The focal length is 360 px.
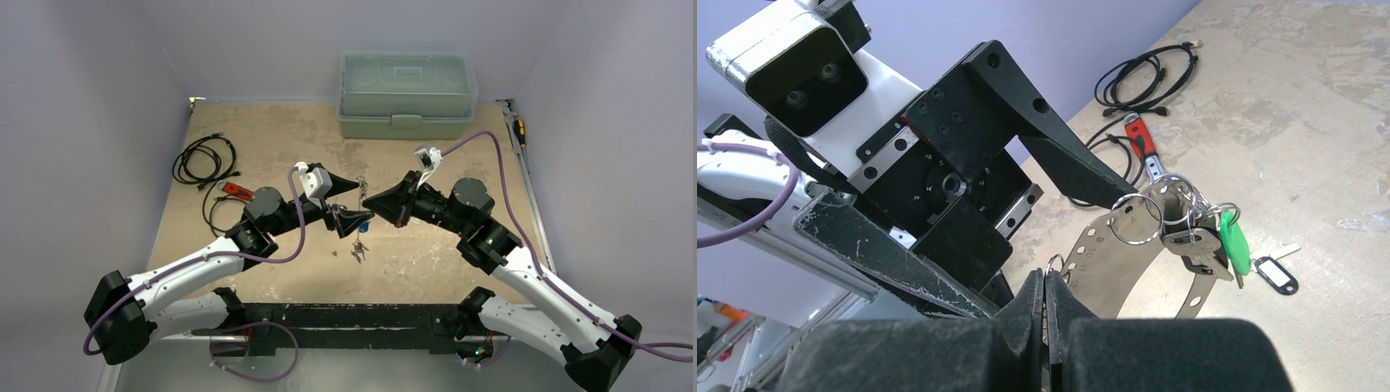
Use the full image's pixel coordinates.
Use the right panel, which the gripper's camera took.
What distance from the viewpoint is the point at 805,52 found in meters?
0.137

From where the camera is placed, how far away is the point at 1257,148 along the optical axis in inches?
19.09

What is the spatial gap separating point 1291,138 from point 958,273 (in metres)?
0.476

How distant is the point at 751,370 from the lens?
102.6 cm

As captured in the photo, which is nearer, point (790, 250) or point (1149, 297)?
point (1149, 297)

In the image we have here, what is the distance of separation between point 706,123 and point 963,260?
2.069 ft

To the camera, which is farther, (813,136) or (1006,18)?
(1006,18)

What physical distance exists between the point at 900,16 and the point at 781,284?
0.781m

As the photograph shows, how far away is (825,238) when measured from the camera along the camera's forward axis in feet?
0.479

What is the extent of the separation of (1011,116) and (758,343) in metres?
1.378

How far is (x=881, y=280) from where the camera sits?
152 mm

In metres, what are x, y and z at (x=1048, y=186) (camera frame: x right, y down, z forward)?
(-0.003, -0.028, 0.696)

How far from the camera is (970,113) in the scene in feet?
0.608

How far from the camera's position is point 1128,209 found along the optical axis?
0.155m

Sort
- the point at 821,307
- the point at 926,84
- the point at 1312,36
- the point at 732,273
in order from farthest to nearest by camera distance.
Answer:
the point at 821,307 → the point at 732,273 → the point at 926,84 → the point at 1312,36

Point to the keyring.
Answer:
[1062,261]

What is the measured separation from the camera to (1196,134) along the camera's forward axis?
561 mm

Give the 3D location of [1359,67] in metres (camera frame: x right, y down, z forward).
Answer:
(0.415, -0.178, 0.471)
